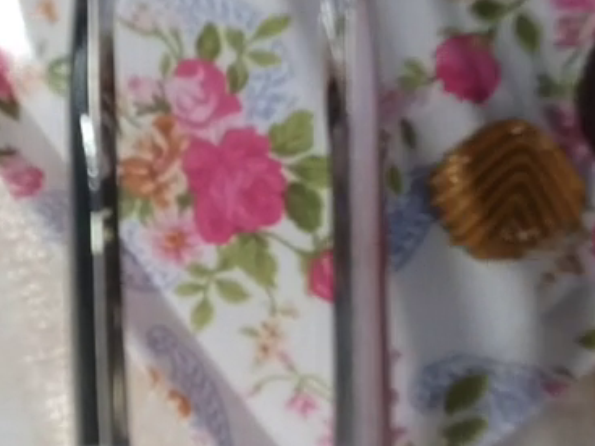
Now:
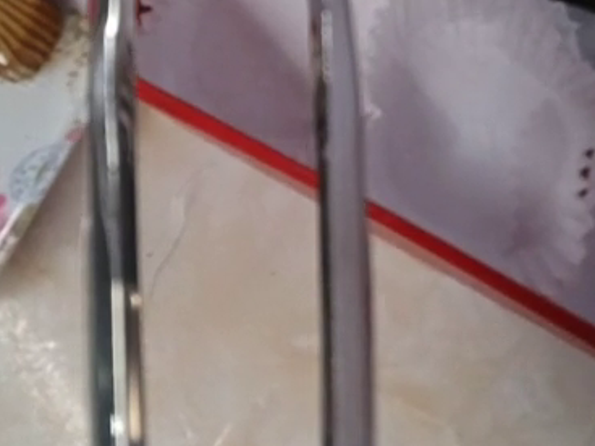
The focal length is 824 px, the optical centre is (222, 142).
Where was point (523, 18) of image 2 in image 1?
out of view
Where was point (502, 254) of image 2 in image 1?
out of view
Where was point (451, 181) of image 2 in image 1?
out of view
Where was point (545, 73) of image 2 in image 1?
out of view
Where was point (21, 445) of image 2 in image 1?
out of view
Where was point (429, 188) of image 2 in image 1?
out of view
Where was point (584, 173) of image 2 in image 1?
out of view
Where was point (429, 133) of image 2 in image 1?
out of view
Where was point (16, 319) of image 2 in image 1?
out of view
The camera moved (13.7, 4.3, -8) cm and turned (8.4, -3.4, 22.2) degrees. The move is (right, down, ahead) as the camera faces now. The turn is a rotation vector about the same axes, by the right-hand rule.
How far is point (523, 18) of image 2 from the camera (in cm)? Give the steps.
Same point in image 1: out of view, so can't triangulate
Estimated depth ≈ 20.3 cm
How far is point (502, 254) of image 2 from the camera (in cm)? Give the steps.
Same point in image 1: out of view, so can't triangulate
Estimated depth ≈ 20.8 cm
